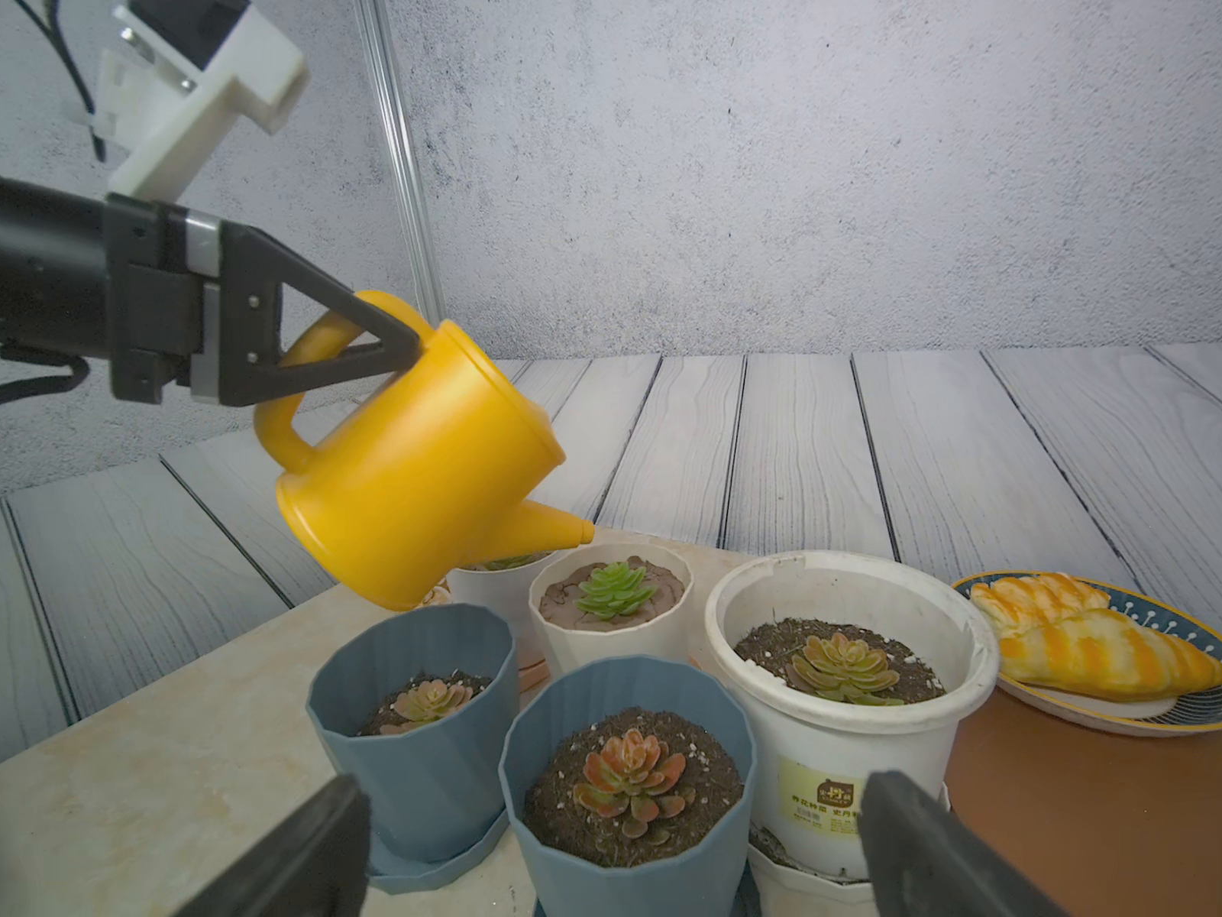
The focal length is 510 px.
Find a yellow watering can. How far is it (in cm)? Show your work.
Location: (403, 501)
Edge pixels: (276, 495), (524, 397)
Size in pixels = √((524 − 276)² + (495 − 397)²) = 267 px
Real size ≈ 12.5 cm
Distance from the camera = focal length × real size ÷ size in pixels = 510 × 12.5 ÷ 267 = 23.9 cm
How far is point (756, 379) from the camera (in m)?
0.64
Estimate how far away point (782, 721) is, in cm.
28.4
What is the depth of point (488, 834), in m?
0.35
